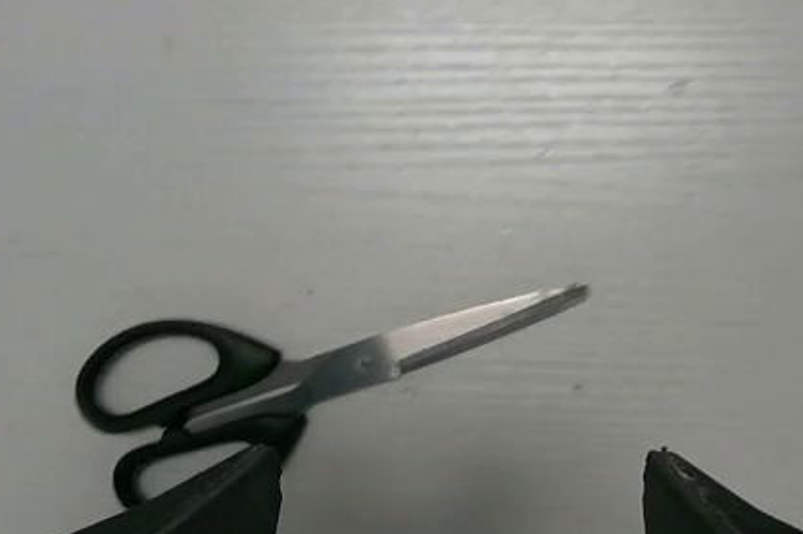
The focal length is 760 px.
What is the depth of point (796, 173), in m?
0.231
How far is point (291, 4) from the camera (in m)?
0.218
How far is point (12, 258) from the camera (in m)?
0.226
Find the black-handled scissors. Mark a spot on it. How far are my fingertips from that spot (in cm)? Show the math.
Where the fingertips would meet: at (457, 467), depth ~ 14.9 cm
Black-handled scissors: at (254, 402), depth ~ 23.2 cm
Ahead = object depth - fingertip depth = 23.2 - 14.9 = 8.3 cm
Right of the fingertips ~ -6.6 cm
Down from the fingertips ~ -1.0 cm
Distance = sqrt(ahead**2 + right**2 + down**2) = sqrt(8.3**2 + (-6.6)**2 + (-1.0)**2) = 10.7 cm
